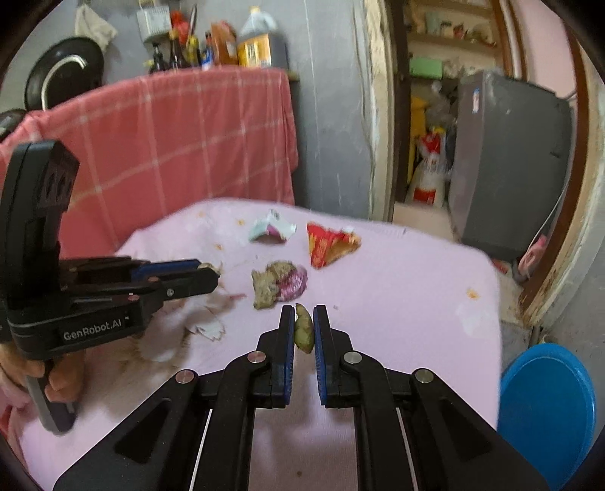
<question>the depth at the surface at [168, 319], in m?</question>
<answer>About 0.160 m.</answer>
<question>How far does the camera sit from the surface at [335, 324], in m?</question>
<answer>About 0.154 m.</answer>
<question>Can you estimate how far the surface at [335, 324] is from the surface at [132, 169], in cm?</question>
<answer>About 34.2 cm.</answer>
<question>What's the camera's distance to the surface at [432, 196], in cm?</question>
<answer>About 130.4 cm.</answer>
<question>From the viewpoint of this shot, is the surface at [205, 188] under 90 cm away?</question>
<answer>Yes.</answer>
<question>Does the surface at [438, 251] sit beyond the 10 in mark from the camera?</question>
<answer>No.</answer>
